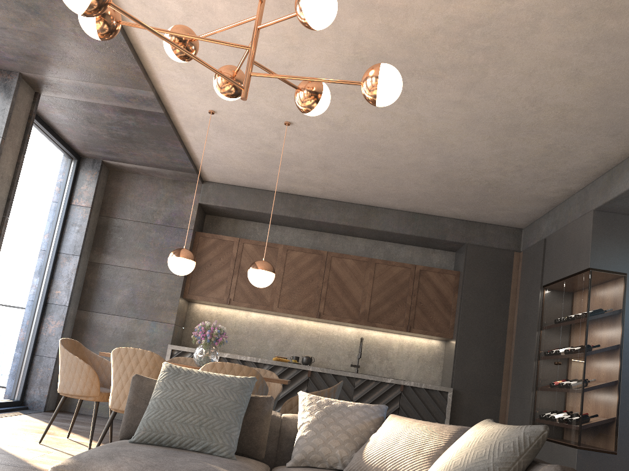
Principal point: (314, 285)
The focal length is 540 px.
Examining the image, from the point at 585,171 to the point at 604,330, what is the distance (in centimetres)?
147

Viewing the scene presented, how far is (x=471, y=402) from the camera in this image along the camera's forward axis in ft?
21.1

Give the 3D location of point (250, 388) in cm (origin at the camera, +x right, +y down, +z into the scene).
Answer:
(-34, 55, 290)

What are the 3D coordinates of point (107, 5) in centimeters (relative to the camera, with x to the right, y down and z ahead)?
(-78, -106, 205)

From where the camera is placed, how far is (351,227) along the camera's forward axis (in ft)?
22.5

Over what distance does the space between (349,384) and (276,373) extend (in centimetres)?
87

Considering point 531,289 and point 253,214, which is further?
point 253,214

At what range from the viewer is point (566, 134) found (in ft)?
14.4

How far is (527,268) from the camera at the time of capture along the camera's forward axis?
642 centimetres

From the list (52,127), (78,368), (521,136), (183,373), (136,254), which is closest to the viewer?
(183,373)

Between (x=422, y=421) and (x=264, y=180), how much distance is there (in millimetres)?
4401

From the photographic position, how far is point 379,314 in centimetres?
676

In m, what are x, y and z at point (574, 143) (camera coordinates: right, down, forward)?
(2.17, -1.18, 4.53)

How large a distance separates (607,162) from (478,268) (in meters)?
2.20

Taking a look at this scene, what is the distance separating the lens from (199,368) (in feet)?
13.6

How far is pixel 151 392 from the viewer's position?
9.53 feet

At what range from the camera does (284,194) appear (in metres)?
6.86

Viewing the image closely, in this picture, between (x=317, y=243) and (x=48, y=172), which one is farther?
(x=317, y=243)

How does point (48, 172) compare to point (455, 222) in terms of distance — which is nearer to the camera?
point (48, 172)

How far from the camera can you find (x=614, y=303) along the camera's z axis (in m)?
4.94

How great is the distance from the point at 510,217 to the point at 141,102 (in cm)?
431

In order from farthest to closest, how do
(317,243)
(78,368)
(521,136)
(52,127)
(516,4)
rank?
(317,243)
(52,127)
(521,136)
(78,368)
(516,4)

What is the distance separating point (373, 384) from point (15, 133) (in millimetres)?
4472
